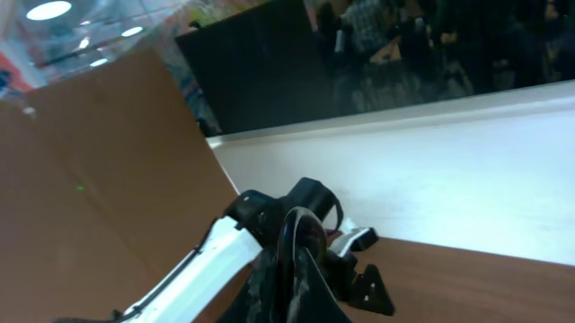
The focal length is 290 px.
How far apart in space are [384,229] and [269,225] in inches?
22.92

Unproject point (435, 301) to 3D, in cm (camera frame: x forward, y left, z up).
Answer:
(65.9, -34.3, -32.3)

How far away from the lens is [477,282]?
65.8 centimetres

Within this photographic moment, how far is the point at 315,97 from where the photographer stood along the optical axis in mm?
793

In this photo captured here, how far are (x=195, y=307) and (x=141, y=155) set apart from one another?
0.703 m

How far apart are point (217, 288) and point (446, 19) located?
1.989 ft

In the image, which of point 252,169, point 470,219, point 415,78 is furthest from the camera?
point 252,169

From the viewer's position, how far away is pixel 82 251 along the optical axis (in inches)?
32.59

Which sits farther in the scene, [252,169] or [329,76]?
[252,169]

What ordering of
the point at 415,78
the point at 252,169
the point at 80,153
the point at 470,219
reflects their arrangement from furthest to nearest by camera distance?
the point at 252,169
the point at 80,153
the point at 470,219
the point at 415,78

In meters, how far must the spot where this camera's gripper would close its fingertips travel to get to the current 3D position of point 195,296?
0.307

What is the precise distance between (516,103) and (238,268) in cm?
53.5

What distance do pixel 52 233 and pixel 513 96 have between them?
1.114 metres

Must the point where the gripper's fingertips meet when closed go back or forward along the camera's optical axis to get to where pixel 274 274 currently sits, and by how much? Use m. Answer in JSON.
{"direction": "back", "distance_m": 0.021}

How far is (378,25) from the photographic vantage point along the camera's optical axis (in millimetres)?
612

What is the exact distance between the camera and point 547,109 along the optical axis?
48.3 centimetres

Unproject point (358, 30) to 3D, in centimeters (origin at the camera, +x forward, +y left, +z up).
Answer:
(64.0, -16.3, 28.6)

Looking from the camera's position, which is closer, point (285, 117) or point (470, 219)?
point (470, 219)

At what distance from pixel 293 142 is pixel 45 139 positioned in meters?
0.667

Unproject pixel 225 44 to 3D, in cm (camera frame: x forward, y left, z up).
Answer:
(86.3, 17.8, 34.5)

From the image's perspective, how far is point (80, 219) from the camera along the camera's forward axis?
32.36 inches

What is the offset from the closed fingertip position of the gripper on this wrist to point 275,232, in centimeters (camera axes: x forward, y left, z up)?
(29.9, 1.3, -6.3)

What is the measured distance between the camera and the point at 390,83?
66.3 cm

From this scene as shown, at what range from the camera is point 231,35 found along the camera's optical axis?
832 mm

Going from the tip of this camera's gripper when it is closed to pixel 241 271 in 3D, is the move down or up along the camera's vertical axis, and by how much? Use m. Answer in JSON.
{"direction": "down", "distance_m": 0.109}

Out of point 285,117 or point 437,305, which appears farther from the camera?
point 285,117

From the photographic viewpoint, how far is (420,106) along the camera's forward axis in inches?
24.89
